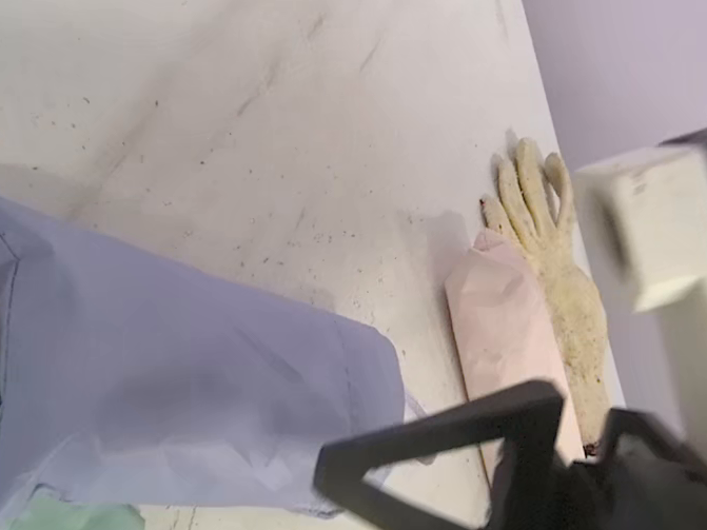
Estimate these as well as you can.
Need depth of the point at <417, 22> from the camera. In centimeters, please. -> 45.4 centimeters
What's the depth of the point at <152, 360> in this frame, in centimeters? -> 22.8 centimeters
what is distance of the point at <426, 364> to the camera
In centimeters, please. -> 39.1 centimeters
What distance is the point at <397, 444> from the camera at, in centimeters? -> 22.1 centimeters
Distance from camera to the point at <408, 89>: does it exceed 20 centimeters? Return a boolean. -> True
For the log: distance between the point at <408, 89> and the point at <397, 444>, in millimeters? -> 259 millimeters
